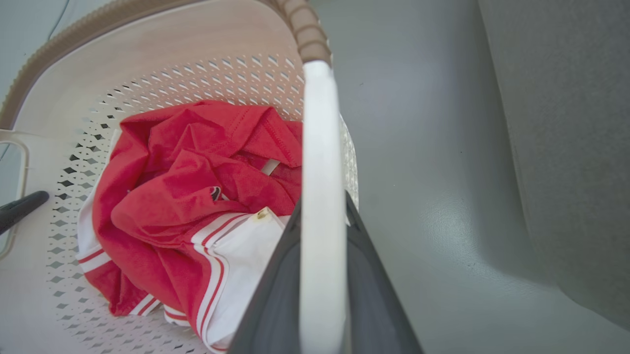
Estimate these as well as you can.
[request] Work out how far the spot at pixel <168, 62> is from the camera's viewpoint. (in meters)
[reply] Roughly 0.162 m from the viewpoint.
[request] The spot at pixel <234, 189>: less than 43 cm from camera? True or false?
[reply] True.
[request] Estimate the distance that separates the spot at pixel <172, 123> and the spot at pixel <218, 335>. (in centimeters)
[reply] 16.1 cm or so.
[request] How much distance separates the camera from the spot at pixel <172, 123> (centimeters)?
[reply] About 18.7 cm from the camera.
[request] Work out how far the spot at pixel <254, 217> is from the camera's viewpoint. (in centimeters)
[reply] Somewhere near 17.0 cm.
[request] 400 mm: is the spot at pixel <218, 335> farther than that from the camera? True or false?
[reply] False.
